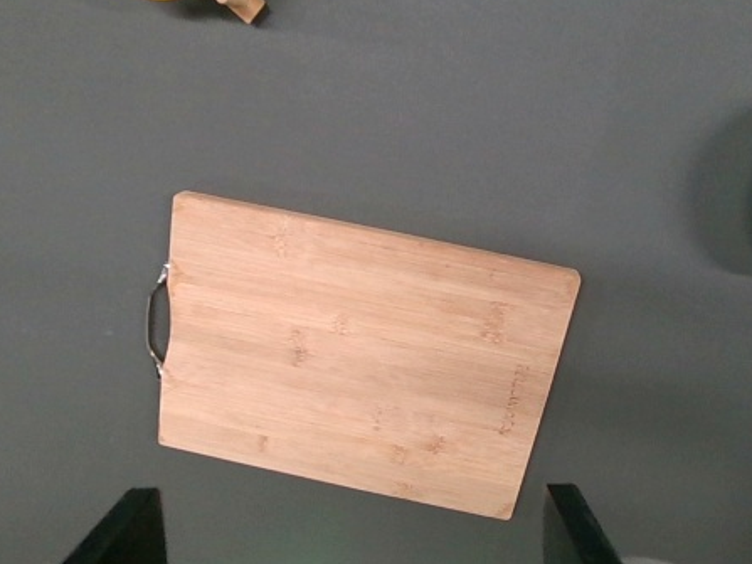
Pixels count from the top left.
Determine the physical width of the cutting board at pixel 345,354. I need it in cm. ~32.5 centimetres
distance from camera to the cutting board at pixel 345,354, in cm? ~55.0 centimetres
